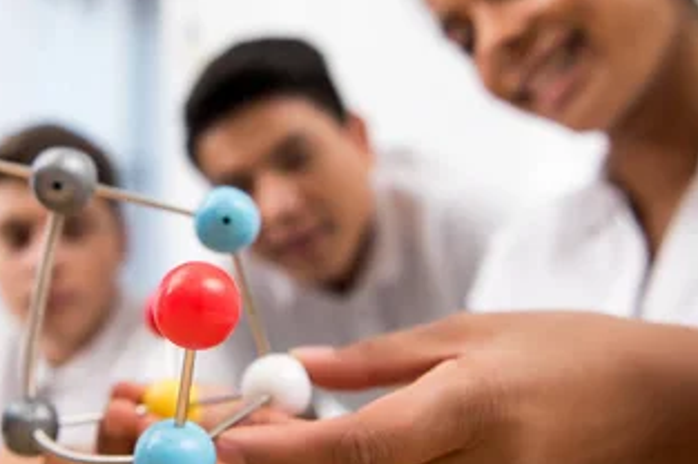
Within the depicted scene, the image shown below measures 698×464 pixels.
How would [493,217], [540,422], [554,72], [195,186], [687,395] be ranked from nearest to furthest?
[540,422]
[687,395]
[554,72]
[493,217]
[195,186]

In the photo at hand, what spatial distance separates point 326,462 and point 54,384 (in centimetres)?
91

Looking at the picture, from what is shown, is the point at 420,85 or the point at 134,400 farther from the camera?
the point at 420,85

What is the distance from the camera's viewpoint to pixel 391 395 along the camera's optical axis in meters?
0.30

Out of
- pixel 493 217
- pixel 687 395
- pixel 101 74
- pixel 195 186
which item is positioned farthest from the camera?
pixel 101 74

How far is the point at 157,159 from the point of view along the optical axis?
217 centimetres

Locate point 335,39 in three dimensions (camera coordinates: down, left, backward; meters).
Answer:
(-0.37, 0.03, -1.61)

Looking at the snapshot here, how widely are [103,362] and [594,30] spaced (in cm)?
75

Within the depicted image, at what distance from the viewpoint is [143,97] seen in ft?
7.42

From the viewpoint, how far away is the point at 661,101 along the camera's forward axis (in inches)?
34.5

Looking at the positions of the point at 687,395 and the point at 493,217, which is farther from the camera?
the point at 493,217

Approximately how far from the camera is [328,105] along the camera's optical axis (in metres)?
1.02

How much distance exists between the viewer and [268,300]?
3.10 ft

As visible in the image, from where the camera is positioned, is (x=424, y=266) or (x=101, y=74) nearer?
(x=424, y=266)

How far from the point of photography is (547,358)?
1.15 ft

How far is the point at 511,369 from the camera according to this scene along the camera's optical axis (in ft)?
1.09

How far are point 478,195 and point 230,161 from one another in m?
0.44

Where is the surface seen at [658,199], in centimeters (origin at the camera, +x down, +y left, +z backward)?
(-3, -30, -86)

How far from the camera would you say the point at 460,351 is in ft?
1.13

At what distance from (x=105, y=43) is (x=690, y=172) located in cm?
172

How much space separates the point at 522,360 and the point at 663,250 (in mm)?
490

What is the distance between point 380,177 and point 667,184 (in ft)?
1.32

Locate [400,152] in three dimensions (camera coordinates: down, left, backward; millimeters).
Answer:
(-128, -80, -1361)
